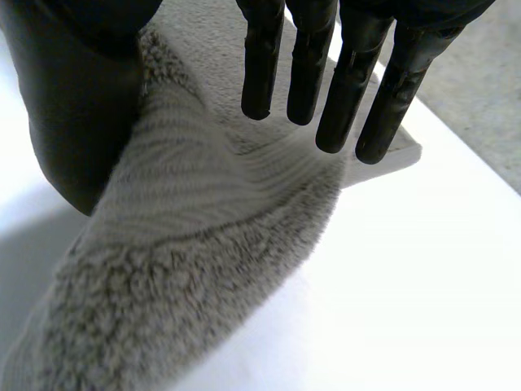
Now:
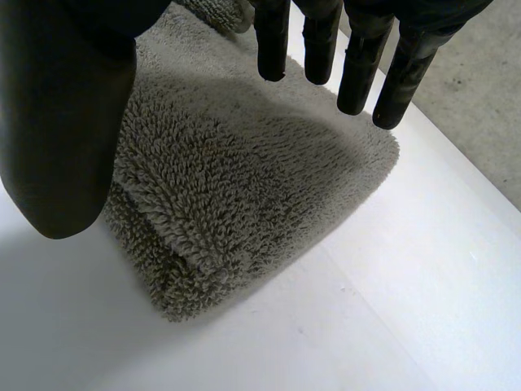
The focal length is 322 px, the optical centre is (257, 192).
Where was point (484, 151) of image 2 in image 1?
[445, 100]
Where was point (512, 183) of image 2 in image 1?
[473, 131]
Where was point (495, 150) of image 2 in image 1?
[455, 97]
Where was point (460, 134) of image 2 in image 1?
[420, 84]
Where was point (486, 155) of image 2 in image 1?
[447, 103]
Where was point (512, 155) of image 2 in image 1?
[472, 102]
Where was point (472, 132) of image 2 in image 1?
[432, 81]
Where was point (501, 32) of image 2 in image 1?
out of view
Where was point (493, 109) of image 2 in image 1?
[452, 54]
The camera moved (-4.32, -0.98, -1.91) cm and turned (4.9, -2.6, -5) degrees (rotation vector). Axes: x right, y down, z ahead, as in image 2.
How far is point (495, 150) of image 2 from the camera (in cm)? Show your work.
Match in image 1: (455, 97)
Lens distortion: small
Without the rotation = (455, 97) rotated by (-4.9, 2.6, 5) degrees = (478, 142)
Parallax in x = 478 - 495 = -17 px
Pixels from centre = 478 - 257 = 221 px
Depth = (focal length × move right - pixels from centre × move ahead) / parallax = (322 × (-4.32) - 221 × (-1.91)) / (-17) = (-1391.04 - (-422.11)) / (-17) = -968.93 / (-17) = 57.0 cm
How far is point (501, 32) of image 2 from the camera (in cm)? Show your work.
Match in image 1: out of view, so can't triangulate
Estimated depth ≈ 52.1 cm
